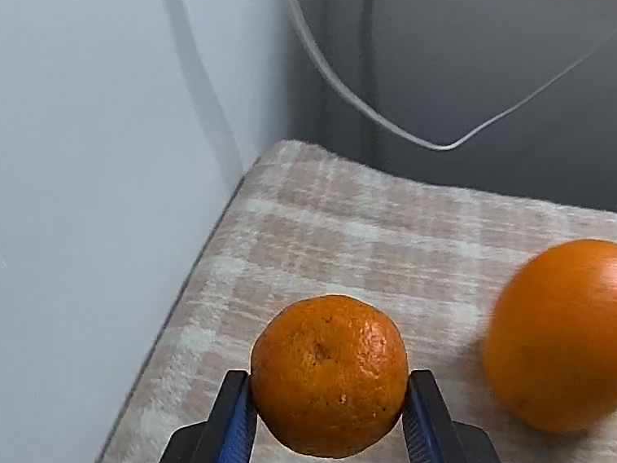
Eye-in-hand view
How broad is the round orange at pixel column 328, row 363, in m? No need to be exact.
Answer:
0.04 metres
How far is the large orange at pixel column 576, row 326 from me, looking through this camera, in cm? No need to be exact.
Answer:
14 centimetres
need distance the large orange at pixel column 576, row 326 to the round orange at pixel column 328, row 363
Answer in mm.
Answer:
82 millimetres
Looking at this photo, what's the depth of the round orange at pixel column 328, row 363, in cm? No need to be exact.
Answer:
11 centimetres
